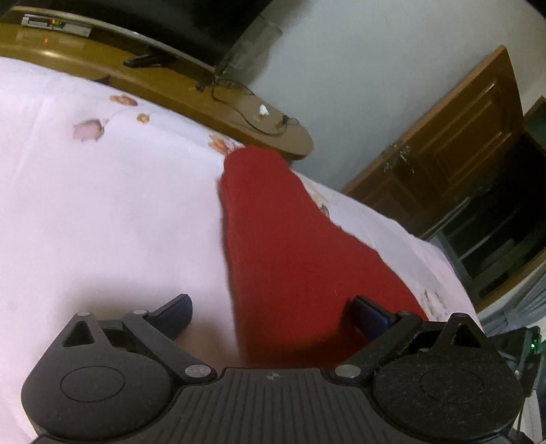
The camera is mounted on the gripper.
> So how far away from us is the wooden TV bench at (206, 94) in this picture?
0.60 meters
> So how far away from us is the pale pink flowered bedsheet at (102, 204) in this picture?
0.15 meters
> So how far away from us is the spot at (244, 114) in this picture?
0.67 meters
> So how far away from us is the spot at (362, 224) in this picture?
0.50 meters
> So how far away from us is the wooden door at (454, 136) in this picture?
1.11 meters
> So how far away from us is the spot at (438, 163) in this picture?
1.25 meters
